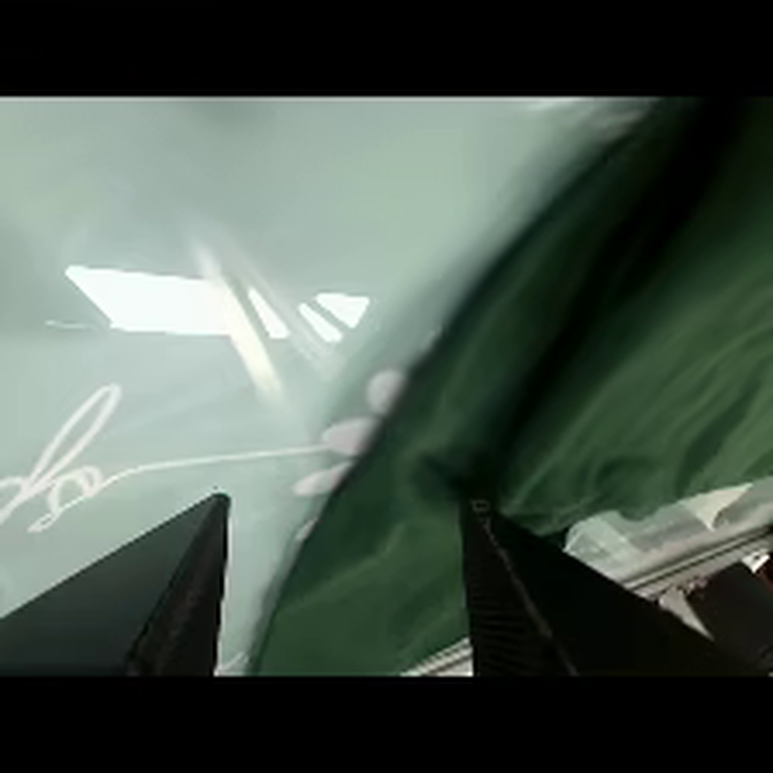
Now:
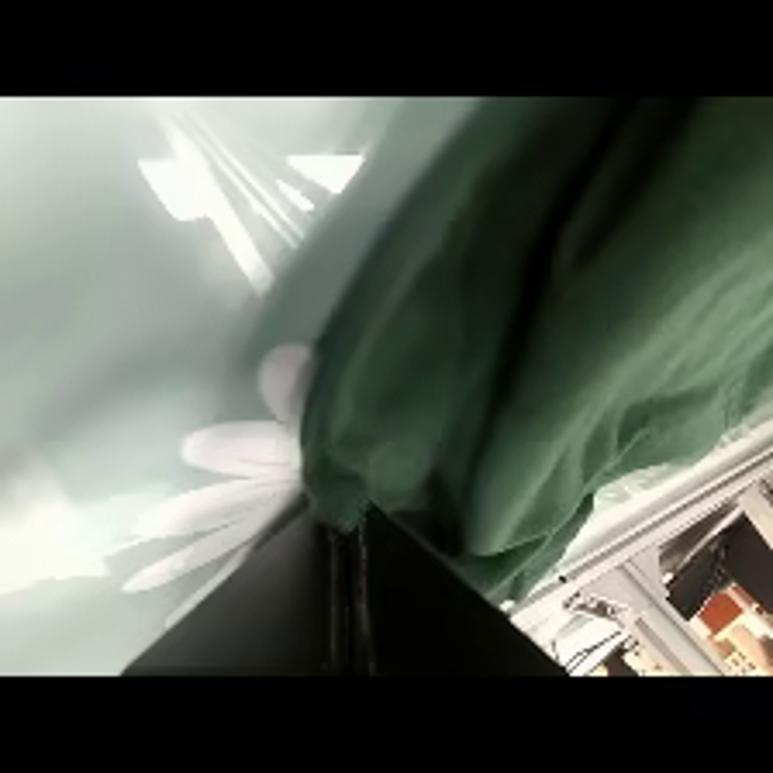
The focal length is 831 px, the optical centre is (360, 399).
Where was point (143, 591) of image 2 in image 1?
[293, 504]
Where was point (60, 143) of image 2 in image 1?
[403, 178]
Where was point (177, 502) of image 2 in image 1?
[342, 431]
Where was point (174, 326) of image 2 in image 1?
[395, 298]
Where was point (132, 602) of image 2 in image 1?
[283, 511]
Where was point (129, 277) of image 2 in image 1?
[392, 260]
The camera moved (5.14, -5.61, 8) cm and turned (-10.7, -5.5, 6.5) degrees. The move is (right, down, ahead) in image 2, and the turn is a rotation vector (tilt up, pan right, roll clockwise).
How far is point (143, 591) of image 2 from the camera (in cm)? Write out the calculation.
Same point in image 1: (293, 504)
Lens distortion: small
Corrected for the turn = (293, 504) rotated by (10.7, 5.5, -6.5) degrees = (377, 351)
Disparity in y = 351 − 591 = -240 px
Pixels from centre = 351 − 399 = -48 px
Depth = (focal length × move down − pixels from centre × move ahead) / disparity = (831 × (-5.61) − (-48) × 8) / (-240) = (-4661.91 − (-384)) / (-240) = -4277.91 / (-240) = 17.8 cm
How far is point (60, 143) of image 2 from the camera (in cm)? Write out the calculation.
Same point in image 1: (403, 178)
Lens distortion: small
Corrected for the turn = (403, 178) rotated by (10.7, 5.5, -6.5) degrees = (453, -10)
Disparity in x = 453 − 60 = 393 px
Pixels from centre = 453 − 360 = 93 px
Depth = (focal length × move right − pixels from centre × move ahead) / disparity = (831 × 5.14 − 93 × 8) / 393 = (4271.34 − 744) / 393 = 3527.34 / 393 = 9.0 cm
